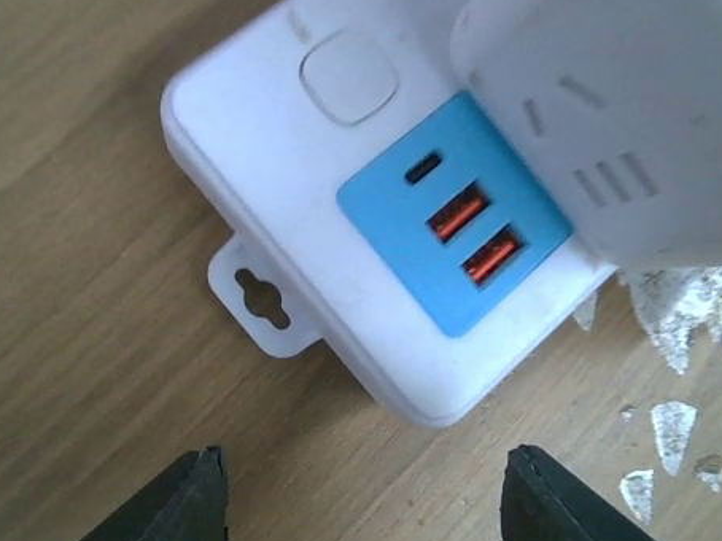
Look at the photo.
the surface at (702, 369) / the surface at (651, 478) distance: 29 millimeters
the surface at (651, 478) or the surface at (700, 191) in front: The surface at (700, 191)
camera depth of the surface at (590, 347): 148 millimeters
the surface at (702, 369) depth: 153 millimeters
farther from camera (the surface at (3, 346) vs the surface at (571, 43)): The surface at (3, 346)
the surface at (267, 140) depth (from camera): 106 millimeters
